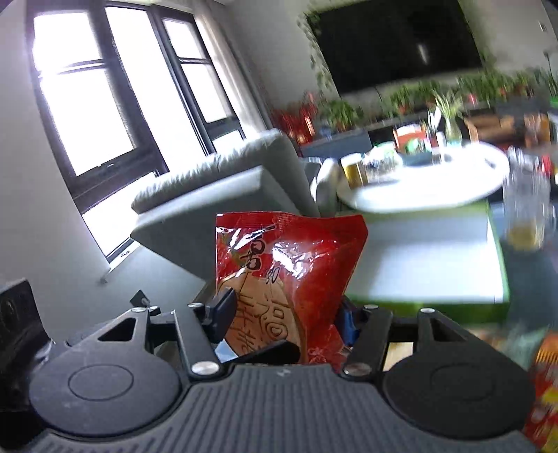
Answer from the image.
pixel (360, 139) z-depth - 2201 millimeters
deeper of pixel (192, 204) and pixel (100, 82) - Pixel (100, 82)
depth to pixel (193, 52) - 1894 millimeters
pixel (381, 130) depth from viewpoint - 2120 millimeters
